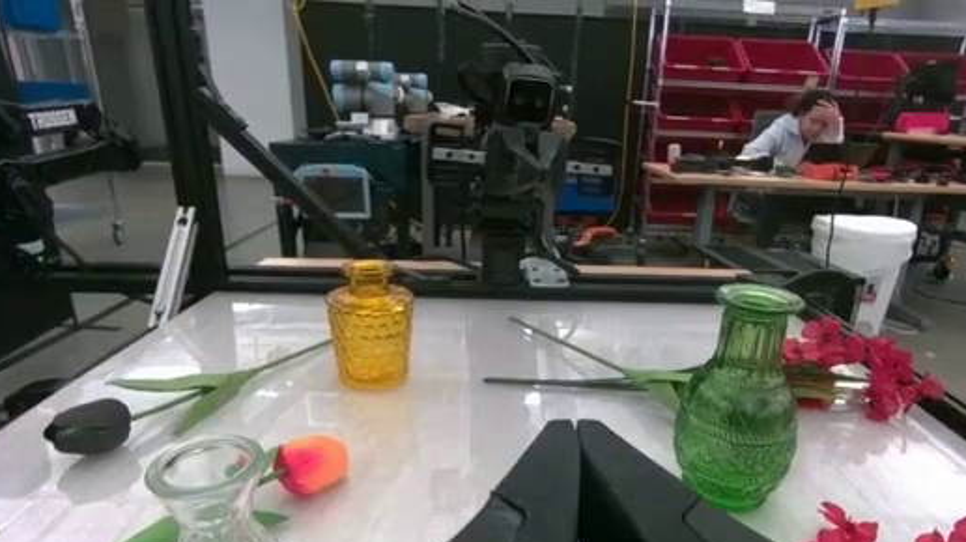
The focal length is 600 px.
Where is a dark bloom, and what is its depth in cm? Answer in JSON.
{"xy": [88, 430], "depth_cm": 38.1}
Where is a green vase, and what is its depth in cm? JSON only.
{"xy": [735, 421], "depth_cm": 34.7}
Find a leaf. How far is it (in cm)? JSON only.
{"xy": [200, 382], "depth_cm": 46.2}
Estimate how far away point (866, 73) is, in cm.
418.6
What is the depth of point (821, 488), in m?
0.397
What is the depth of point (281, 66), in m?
4.601
